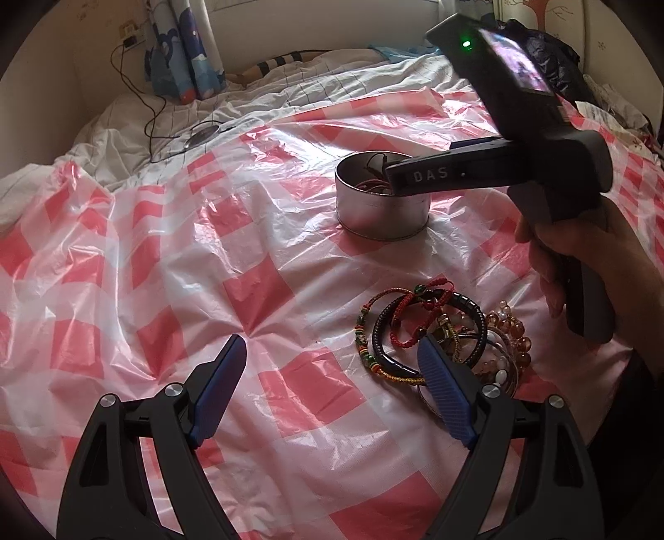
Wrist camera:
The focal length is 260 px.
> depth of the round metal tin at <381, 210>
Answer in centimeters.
Estimated at 21.2 cm.
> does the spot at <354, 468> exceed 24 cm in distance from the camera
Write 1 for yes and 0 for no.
0
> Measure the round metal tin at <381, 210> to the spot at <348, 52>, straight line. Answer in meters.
My estimate is 1.007 m.
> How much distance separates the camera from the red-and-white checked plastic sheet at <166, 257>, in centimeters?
It's roughly 22.9 cm from the lens.
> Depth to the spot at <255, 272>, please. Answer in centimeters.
I'd estimate 23.1 cm.
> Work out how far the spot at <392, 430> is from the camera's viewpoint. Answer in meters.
The spot at <392, 430> sits about 0.125 m away.
